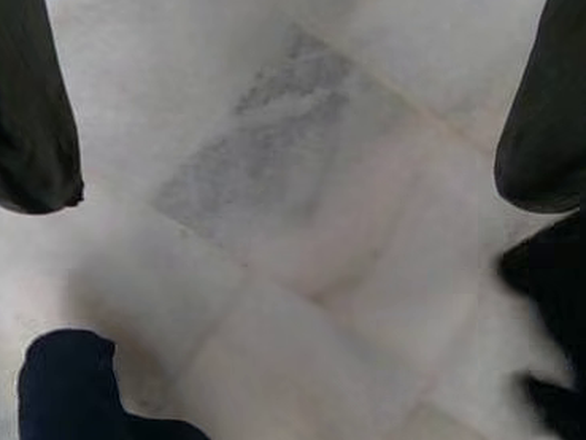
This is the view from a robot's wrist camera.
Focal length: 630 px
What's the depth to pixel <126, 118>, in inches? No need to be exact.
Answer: Around 25 inches.
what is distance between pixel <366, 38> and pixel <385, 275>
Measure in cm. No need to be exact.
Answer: 26 centimetres or so.
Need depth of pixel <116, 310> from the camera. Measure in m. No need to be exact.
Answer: I'd say 0.67 metres.
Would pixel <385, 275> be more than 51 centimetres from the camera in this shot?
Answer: Yes.
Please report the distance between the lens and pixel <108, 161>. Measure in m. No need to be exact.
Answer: I'd estimate 0.65 metres.
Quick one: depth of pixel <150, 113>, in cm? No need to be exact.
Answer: About 64 centimetres from the camera.
